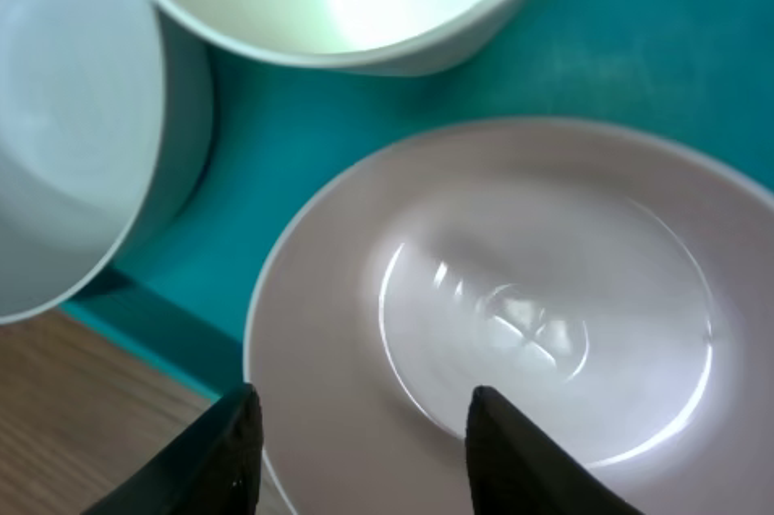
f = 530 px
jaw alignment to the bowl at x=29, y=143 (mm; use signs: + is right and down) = [-115, -21]
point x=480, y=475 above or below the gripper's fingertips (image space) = below
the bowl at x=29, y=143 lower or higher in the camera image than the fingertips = higher
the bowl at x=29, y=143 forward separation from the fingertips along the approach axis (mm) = 102
